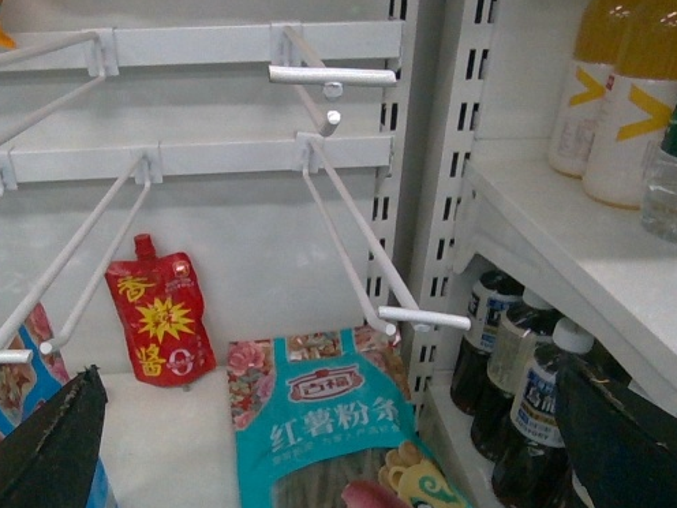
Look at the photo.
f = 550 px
**How much left-right adjustment before the fingers are lined up with the teal noodle packet at (348, 501) in m?**
right: 0.047

**Which vertical way does the arm shift, in its camera's picture, to aim straight at the teal noodle packet at (348, 501)?**
down

**In the direction the gripper is pointing, how far off is the teal noodle packet at (348, 501) in m? Number only.**
0.206

